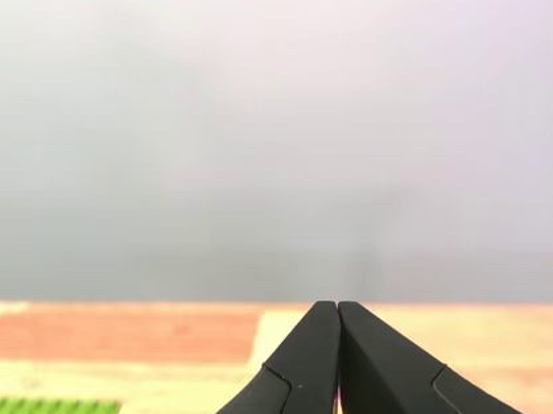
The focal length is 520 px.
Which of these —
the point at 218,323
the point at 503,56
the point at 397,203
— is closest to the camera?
the point at 218,323

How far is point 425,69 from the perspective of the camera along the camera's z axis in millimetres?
903

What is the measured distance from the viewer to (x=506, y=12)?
850 mm

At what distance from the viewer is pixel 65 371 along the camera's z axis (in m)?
0.47

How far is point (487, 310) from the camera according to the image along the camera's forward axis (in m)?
0.50

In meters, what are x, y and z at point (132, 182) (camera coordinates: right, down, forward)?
(-0.288, -0.048, 1.060)

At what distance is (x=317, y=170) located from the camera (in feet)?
3.29

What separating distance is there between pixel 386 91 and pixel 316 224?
0.29 meters

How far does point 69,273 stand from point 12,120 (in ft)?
1.13

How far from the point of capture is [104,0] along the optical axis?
3.048ft

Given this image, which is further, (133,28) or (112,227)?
(112,227)

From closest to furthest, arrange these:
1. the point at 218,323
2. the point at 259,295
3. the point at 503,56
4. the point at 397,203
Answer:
the point at 218,323
the point at 503,56
the point at 397,203
the point at 259,295

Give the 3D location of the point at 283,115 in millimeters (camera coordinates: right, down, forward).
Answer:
(13, -168, 968)

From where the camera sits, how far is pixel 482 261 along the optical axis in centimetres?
103.4

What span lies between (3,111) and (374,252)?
78.3 cm

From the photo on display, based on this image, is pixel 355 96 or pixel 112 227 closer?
pixel 355 96

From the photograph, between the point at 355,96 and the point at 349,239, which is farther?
the point at 349,239

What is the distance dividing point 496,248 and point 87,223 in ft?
2.77

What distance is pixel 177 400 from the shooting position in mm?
422

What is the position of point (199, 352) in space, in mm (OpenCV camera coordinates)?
(-70, 134, 475)

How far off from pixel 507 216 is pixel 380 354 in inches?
39.69

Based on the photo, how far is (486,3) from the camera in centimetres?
84.9

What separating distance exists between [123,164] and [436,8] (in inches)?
25.36
